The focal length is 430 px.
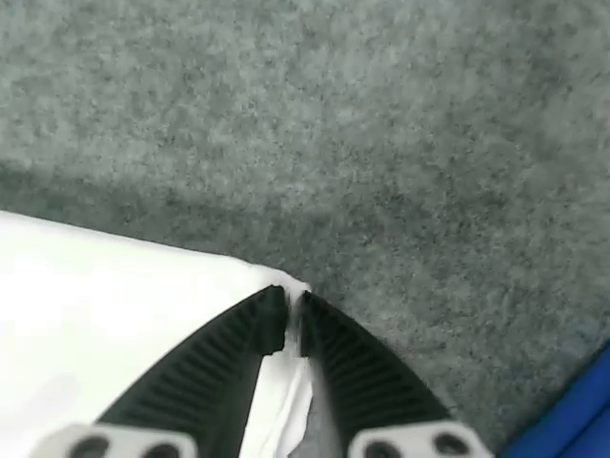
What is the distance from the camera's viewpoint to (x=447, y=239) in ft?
0.549

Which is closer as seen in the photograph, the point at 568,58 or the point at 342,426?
the point at 342,426

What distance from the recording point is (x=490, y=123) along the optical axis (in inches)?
6.39

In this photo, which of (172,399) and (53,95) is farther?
(53,95)

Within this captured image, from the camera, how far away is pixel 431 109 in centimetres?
16.1

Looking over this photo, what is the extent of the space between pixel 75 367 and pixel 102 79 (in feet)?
0.328

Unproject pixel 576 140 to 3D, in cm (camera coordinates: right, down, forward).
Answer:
(10.4, -3.2, 16.5)

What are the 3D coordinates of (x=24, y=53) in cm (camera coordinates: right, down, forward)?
(-9.7, -6.0, 15.1)

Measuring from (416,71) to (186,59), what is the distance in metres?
0.083

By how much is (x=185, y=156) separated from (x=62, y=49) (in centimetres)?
5.5

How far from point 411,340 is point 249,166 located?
0.304ft

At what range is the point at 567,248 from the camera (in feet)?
0.558

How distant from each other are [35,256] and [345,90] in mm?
120

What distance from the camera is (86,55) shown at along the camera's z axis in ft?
0.499

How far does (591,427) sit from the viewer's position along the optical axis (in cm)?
16.8

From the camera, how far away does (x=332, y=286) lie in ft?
0.550

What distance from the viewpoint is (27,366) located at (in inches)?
5.83

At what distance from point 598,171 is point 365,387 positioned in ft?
0.449

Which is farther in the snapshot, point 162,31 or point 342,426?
point 162,31

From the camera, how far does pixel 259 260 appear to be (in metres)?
0.165

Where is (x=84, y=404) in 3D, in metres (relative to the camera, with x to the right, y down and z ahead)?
(-0.075, 0.061, 0.149)
